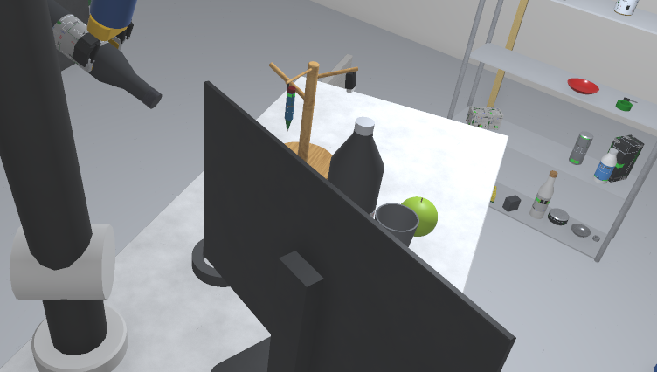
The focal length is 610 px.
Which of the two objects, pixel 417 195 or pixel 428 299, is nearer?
pixel 428 299

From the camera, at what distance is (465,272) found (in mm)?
1159

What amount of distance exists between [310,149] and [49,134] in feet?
2.685

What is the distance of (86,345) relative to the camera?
33.88 inches

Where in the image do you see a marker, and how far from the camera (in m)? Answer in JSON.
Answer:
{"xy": [289, 106], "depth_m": 1.151}

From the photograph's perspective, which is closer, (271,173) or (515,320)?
(271,173)

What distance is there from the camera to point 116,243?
2.260 m

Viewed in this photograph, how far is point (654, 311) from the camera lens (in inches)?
91.69

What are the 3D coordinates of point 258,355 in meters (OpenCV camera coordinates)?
(-0.108, 0.260, 0.934)

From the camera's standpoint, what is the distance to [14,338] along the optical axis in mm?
1872

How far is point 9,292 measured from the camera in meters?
2.011

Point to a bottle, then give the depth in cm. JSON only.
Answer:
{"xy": [105, 59], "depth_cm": 96.2}

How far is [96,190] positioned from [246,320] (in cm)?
170.9

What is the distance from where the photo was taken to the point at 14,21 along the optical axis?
53.1 cm

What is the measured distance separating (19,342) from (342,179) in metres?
1.413

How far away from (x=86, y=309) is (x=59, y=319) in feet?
0.119

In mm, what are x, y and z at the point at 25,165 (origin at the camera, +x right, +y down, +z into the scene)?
(-318, -22, 637)

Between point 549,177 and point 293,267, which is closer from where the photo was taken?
point 293,267

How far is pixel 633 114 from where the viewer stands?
87.97 inches
